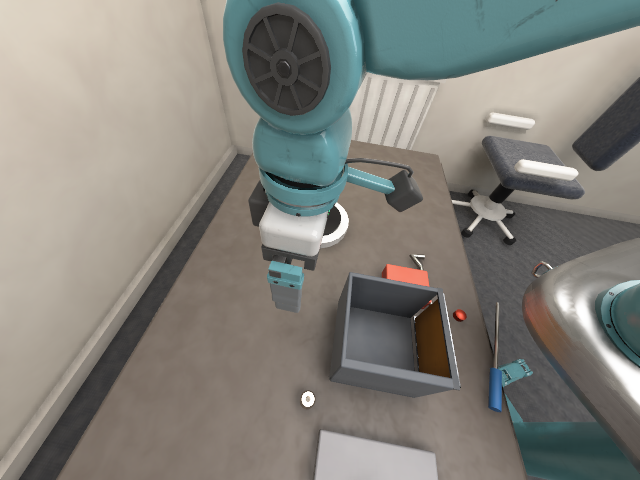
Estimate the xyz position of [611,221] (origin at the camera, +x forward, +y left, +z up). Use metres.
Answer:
(2.090, -2.555, 0.162)

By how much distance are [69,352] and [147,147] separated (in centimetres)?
98.6

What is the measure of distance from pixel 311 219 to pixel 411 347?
1.615ft

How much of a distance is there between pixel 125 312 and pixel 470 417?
149.2cm

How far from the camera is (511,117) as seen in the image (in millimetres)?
1578

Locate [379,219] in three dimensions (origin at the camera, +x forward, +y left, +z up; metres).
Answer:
(0.801, -0.200, 0.069)

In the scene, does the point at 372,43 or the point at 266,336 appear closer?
the point at 372,43

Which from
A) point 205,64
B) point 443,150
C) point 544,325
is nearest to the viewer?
point 544,325

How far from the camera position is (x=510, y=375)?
101.3 cm

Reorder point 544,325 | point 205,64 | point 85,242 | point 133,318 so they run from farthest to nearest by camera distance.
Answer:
point 205,64 → point 133,318 → point 85,242 → point 544,325

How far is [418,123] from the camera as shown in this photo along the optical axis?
165.6cm

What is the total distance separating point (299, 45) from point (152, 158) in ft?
4.915

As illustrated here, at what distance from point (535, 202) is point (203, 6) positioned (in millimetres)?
2880

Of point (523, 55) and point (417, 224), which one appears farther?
point (417, 224)

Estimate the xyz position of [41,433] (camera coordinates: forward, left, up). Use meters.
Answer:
(0.915, 1.069, -0.743)

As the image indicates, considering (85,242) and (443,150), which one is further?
(443,150)

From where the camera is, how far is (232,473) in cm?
40.3

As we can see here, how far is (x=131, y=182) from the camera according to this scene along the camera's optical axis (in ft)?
3.804

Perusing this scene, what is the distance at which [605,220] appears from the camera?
6.859ft

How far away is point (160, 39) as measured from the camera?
1175 millimetres

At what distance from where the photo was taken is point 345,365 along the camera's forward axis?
1.228ft

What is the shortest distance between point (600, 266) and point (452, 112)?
1.575m

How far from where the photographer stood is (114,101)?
1.003 m
